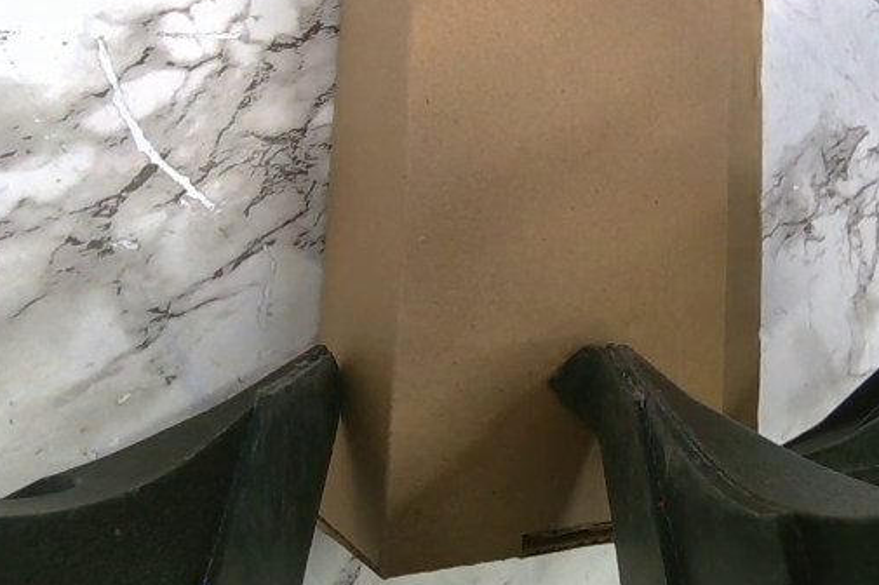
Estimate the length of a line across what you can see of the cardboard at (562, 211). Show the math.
Physical span ≈ 11.1 cm
Edge pixels: (330, 210), (758, 212)
Apparent span = sqrt((758 - 330)^2 + (212 - 210)^2) = 428 px
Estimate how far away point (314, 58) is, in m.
0.173
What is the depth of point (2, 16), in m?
0.139
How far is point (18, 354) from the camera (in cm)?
13.7
